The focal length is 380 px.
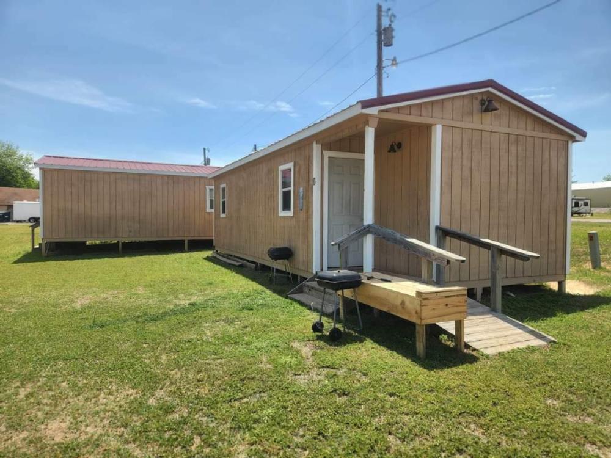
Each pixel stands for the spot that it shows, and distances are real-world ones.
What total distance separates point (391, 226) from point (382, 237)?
1808 millimetres

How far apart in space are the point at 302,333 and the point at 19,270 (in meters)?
8.16

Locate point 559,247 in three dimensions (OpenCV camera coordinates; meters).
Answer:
(4.27, 0.31, 6.31)

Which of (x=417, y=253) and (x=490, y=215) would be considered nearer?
(x=417, y=253)

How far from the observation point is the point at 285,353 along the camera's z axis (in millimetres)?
3426

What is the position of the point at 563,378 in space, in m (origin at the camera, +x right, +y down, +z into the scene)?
(2.01, 1.17, 2.94)

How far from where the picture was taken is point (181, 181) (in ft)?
46.5

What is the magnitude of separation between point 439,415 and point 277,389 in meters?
1.10

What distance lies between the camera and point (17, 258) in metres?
11.2

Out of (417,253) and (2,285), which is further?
(2,285)

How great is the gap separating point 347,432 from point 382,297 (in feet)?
5.77

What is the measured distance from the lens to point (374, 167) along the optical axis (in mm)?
6496

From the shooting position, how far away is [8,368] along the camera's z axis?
3119 mm

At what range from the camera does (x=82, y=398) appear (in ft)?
8.65

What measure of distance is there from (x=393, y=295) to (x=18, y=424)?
2980 millimetres

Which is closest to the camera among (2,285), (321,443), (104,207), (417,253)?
(321,443)

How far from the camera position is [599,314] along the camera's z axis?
487 centimetres

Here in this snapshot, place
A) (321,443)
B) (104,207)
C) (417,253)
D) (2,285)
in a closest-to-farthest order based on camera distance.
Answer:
(321,443) → (417,253) → (2,285) → (104,207)

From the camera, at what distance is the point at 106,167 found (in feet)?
43.0

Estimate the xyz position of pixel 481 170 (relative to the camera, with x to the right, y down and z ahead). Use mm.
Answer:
(2604, -871, 5562)

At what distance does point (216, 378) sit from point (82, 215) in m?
12.3

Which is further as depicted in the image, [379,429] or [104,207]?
[104,207]

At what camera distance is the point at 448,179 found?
17.4ft
